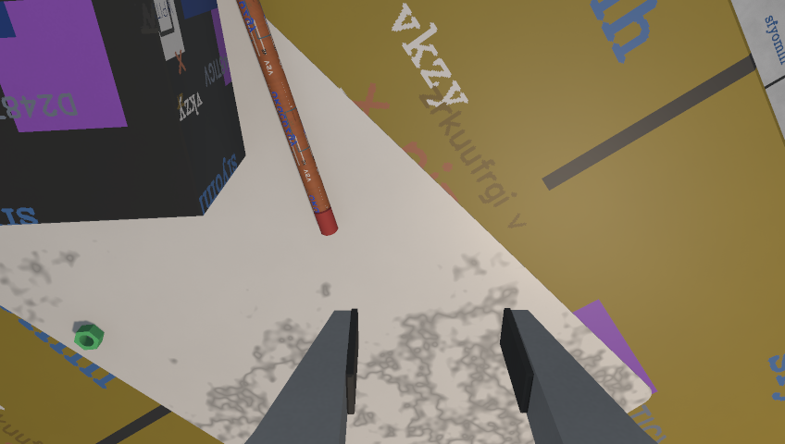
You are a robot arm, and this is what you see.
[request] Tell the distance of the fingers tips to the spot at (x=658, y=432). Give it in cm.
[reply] Around 30.9cm.
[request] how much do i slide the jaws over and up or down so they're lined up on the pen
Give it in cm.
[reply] 5.3cm to the left / 0.4cm up.
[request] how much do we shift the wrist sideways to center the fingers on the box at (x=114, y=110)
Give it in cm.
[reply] 10.1cm to the left.
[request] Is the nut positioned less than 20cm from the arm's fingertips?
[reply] No.
